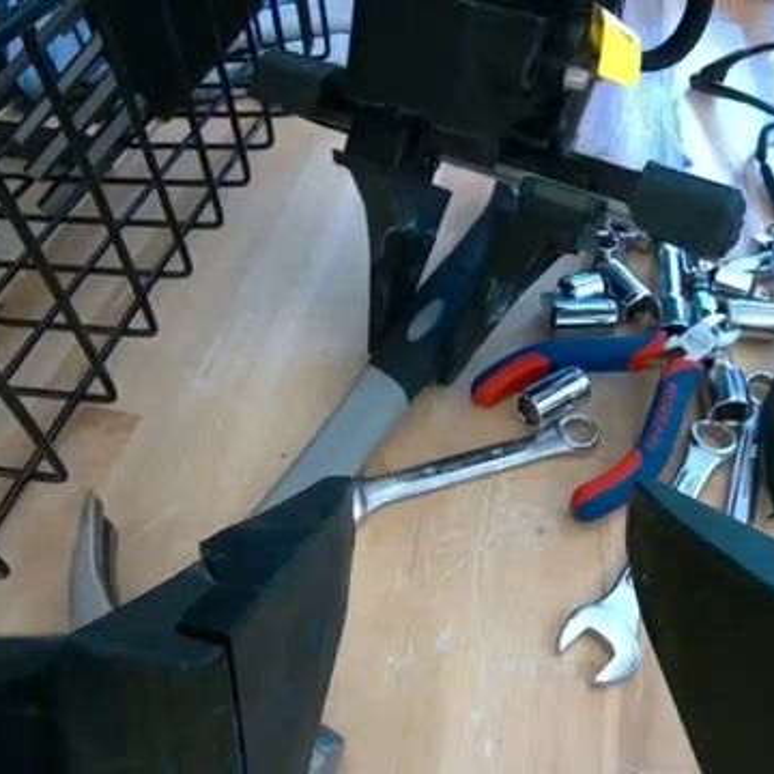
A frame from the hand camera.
Operator: Compute the lateral displacement of the hammer at 340,439 from the center of the fingertips. I need it in cm. Roughly is fine. Use signs: + is right.
Robot: -3
